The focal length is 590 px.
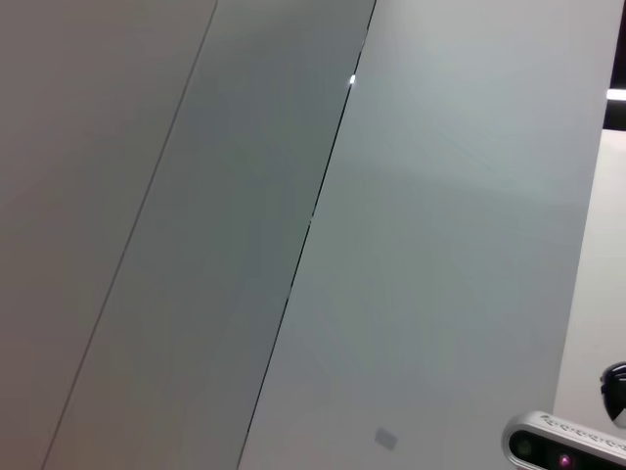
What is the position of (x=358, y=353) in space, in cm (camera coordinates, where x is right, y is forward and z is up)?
(7.6, 87.2, -17.0)

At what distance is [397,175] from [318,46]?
0.764 feet

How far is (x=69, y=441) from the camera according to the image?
528 mm

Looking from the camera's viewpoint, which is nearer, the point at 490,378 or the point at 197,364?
the point at 197,364

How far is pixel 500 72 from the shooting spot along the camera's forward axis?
95.4 centimetres

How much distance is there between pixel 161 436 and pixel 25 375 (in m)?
0.231

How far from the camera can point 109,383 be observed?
1.846 feet

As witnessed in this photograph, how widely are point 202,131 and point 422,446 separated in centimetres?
51.0

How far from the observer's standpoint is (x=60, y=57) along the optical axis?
0.446 meters

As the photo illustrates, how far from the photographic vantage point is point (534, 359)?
2.666ft

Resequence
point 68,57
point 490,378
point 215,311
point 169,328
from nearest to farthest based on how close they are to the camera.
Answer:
point 68,57 → point 169,328 → point 215,311 → point 490,378

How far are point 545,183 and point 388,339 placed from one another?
325 millimetres

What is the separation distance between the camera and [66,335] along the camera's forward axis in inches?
19.70

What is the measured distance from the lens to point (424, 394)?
0.833 metres

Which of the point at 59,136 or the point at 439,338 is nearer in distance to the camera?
the point at 59,136

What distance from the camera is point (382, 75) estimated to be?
1008 mm

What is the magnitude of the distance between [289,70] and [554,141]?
16.32 inches

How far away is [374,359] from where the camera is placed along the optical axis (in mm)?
864

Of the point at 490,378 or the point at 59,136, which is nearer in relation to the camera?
the point at 59,136

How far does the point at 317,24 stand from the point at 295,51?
0.078 metres

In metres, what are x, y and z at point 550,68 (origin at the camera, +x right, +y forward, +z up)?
(0.379, 0.936, 0.264)

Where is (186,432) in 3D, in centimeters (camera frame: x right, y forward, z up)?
(-14.2, 71.0, -23.1)

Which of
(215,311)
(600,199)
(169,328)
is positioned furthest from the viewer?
(600,199)
